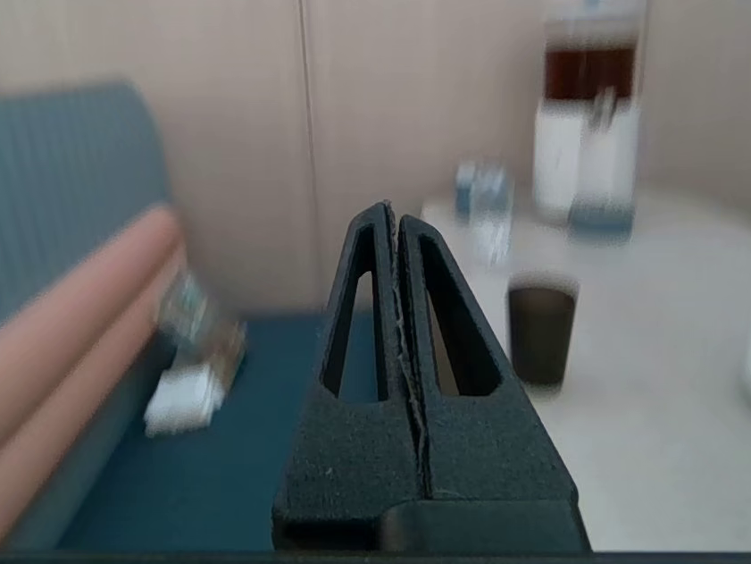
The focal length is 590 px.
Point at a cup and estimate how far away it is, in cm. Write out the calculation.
Position in the image: (542, 332)
Endpoints: (508, 326), (571, 336)
Apparent size = √((571 - 508)² + (336 - 326)²) = 64 px
Actual size ≈ 6.8 cm
Distance = focal length · actual size / apparent size = 590 · 6.8 / 64 = 62.7 cm
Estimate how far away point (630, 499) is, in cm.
51.1
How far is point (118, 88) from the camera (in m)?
1.241
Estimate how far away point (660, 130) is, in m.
1.485
